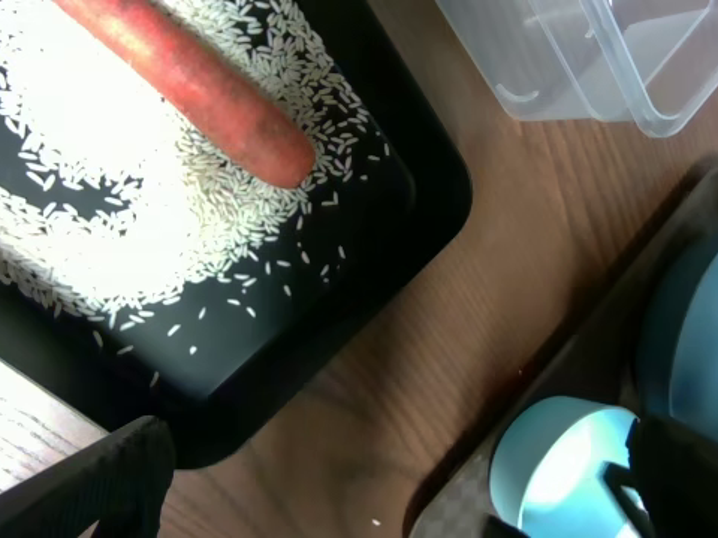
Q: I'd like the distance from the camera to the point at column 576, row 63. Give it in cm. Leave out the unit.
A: 20.6
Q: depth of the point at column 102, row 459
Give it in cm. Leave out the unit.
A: 7.8
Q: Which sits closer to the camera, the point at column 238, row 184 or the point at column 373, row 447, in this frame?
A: point at column 238, row 184
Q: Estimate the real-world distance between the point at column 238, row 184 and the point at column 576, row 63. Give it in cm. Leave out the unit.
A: 16.0
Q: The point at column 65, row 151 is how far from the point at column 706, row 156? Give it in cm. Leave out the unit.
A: 43.4
